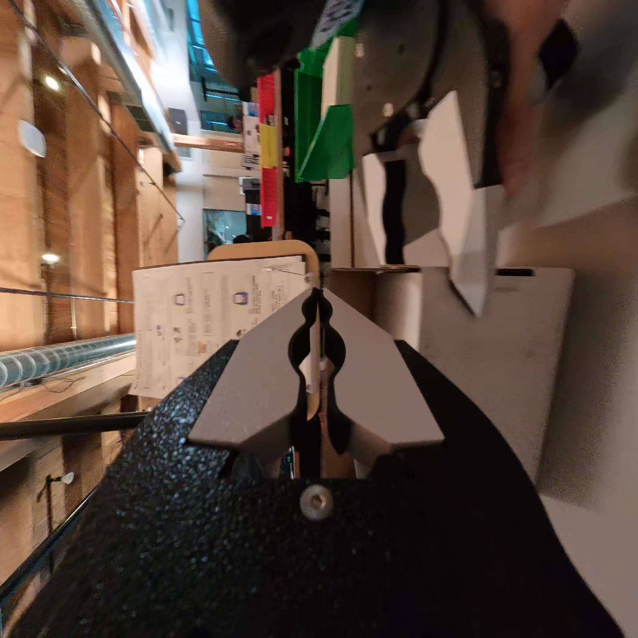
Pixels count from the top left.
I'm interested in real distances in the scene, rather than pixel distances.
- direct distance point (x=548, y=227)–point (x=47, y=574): 541 cm.
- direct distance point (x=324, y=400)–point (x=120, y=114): 670 cm.
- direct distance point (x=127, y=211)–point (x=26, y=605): 536 cm.
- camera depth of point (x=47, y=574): 314 cm.
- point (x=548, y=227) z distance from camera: 17 cm.
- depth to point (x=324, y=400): 68 cm.
